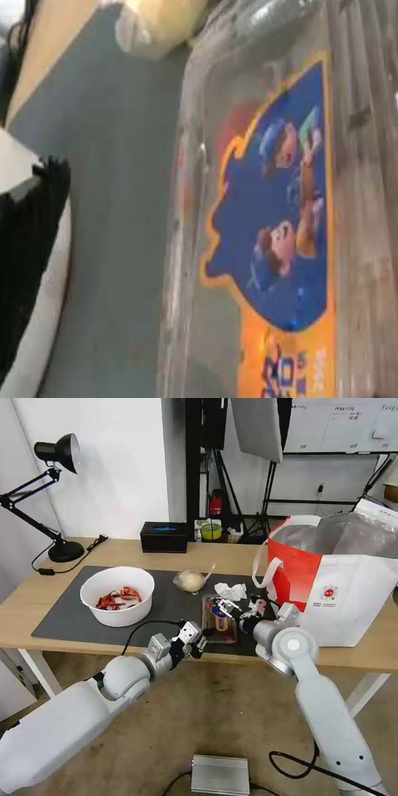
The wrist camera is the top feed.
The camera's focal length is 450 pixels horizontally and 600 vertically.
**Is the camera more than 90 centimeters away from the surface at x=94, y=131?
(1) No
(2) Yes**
(1)

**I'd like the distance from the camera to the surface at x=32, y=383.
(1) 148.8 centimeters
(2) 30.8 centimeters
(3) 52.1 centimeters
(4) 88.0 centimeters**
(2)

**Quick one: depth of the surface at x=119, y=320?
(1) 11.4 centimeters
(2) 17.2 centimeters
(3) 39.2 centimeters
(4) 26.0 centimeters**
(4)

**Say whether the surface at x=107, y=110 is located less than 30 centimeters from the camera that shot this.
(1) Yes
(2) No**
(2)

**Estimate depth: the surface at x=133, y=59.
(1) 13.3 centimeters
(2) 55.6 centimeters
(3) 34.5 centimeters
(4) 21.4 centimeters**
(3)

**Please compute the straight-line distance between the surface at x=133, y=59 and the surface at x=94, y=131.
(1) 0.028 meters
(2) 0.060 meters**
(2)

